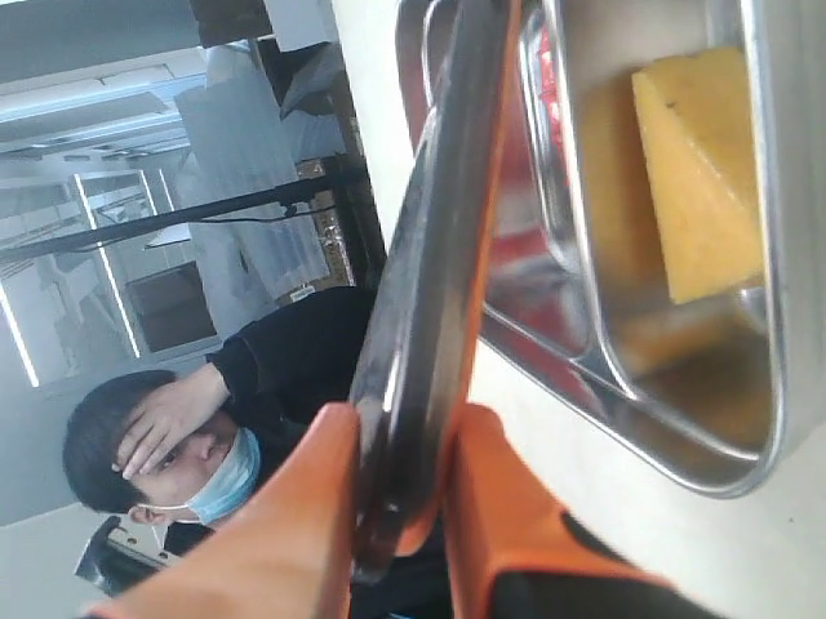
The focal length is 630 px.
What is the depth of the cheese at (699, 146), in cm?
17.4
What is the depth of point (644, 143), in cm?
17.9
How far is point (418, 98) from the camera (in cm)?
30.2
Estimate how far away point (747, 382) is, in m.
0.177
